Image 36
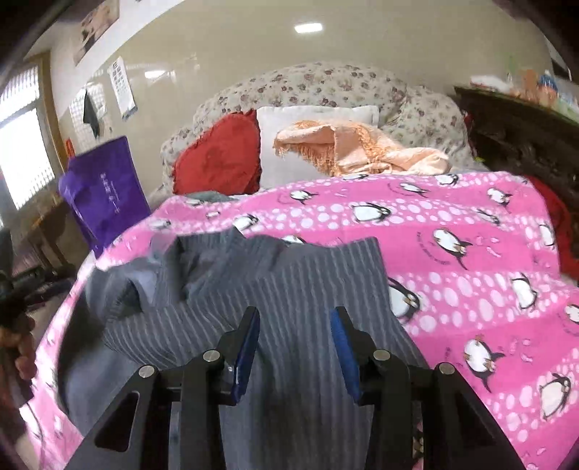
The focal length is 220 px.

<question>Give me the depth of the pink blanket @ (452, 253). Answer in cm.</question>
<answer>21.0 centimeters</answer>
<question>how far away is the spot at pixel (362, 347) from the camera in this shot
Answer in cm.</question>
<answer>8.3 centimeters</answer>
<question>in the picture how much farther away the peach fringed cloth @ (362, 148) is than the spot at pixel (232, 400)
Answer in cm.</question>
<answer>44.1 centimeters</answer>
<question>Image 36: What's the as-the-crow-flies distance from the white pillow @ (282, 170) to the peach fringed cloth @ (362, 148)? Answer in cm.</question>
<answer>24.6 centimeters</answer>
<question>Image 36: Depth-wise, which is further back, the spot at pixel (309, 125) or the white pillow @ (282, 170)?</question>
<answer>the white pillow @ (282, 170)</answer>
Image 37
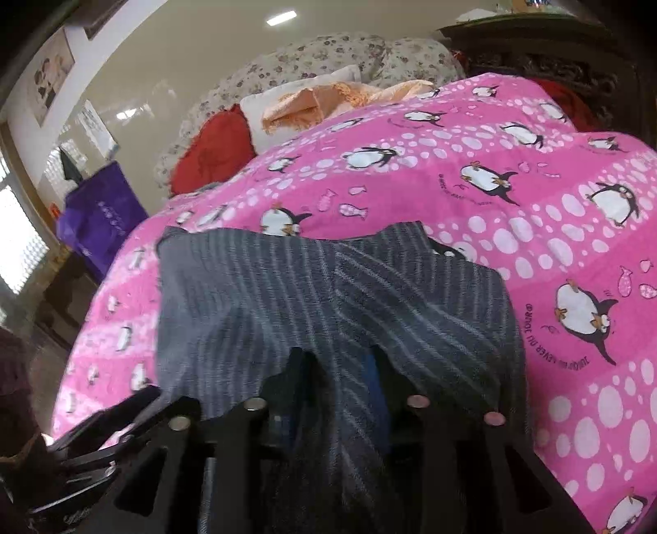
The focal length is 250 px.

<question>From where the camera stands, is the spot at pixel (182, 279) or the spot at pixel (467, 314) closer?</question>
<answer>the spot at pixel (467, 314)</answer>
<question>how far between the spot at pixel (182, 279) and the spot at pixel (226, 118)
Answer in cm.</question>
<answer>81.7 centimeters</answer>
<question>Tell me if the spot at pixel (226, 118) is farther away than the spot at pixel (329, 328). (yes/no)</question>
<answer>yes</answer>
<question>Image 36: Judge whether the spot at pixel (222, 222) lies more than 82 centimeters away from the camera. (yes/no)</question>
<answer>no</answer>
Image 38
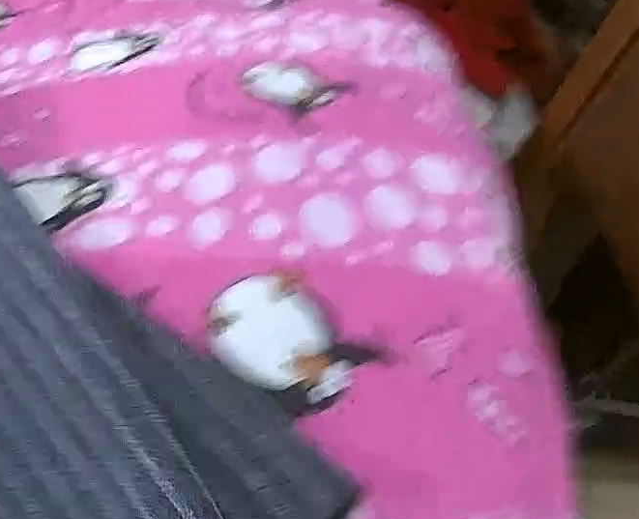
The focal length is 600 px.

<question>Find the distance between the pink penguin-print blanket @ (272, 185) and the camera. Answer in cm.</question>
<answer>21.1 centimeters</answer>
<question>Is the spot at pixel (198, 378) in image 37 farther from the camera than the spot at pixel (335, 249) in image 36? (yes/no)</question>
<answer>no</answer>
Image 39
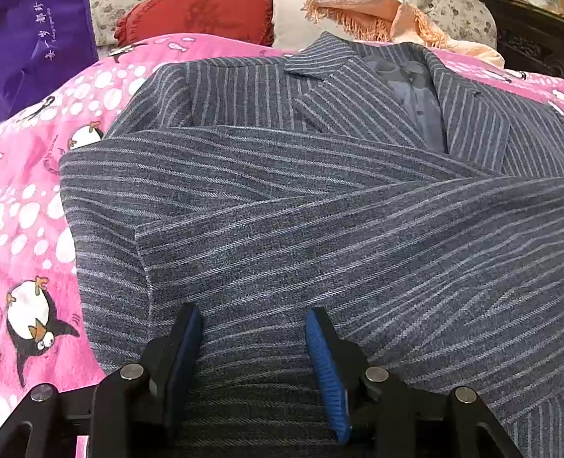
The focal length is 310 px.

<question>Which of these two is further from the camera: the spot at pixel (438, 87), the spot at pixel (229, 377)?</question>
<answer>the spot at pixel (438, 87)</answer>
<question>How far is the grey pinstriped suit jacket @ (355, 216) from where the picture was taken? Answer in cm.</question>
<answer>14.0 centimeters</answer>
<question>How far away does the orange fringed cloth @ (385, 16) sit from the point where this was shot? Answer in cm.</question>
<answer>53.1 centimeters</answer>
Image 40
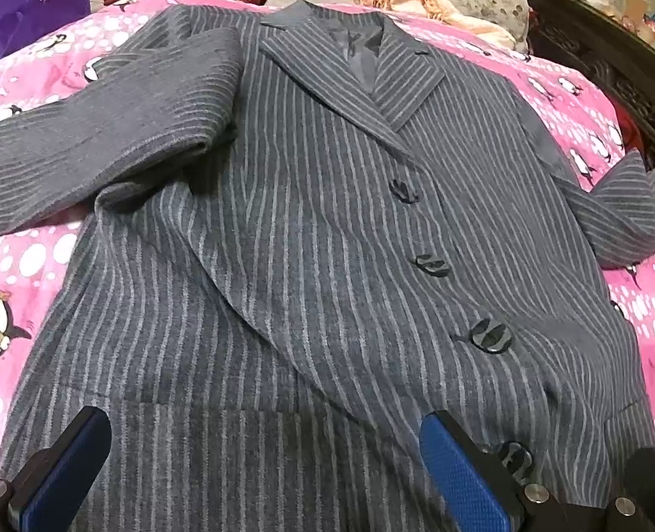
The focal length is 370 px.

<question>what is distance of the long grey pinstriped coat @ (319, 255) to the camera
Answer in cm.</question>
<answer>19.4 centimeters</answer>
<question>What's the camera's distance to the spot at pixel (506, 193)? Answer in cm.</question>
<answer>30.1 centimeters</answer>
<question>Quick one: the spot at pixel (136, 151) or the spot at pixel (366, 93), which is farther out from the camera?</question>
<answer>the spot at pixel (366, 93)</answer>
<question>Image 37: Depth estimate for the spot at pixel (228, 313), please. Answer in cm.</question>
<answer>14.4 centimeters</answer>
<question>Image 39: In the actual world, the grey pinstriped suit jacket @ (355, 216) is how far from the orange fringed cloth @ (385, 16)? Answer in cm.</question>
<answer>63.4 centimeters</answer>
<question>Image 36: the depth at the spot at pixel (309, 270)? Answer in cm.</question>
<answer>19.8 centimeters</answer>
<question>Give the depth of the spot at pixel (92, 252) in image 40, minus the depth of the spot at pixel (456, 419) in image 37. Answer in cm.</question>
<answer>11.7 centimeters</answer>
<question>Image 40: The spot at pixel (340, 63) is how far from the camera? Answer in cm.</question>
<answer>31.3 centimeters</answer>
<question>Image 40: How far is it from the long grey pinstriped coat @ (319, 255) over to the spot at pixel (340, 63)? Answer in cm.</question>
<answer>22.1 centimeters</answer>
